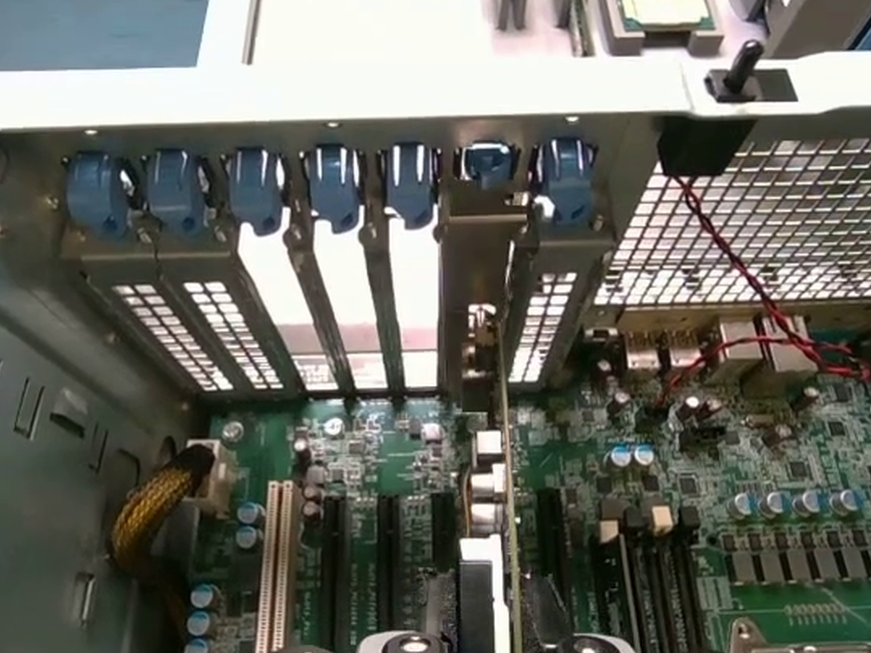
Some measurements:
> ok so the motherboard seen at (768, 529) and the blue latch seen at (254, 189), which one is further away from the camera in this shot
The motherboard.
